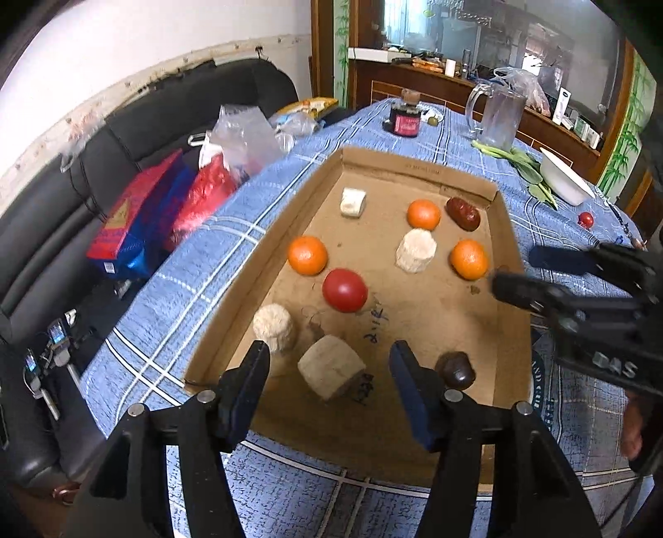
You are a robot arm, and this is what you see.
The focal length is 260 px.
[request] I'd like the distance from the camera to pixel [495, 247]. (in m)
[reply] 0.225m.
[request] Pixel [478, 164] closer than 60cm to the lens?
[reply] Yes.
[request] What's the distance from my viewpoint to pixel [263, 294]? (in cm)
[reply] 19.5cm.
